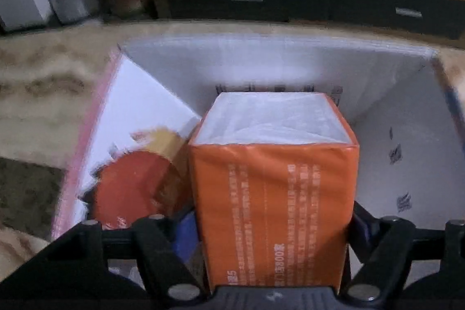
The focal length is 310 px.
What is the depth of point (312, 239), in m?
0.10
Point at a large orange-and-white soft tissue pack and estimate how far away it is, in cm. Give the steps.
Location: (275, 159)
Opposite edges: (193, 189), (354, 190)
Size in the image = √((354 - 193)² + (190 - 189)²) = 161 px
Physical size ≈ 5.2 cm
Distance from the camera = focal length · physical size / size in the image = 310 · 5.2 / 161 = 10.0 cm
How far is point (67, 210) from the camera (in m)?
0.11
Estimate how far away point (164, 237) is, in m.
0.08
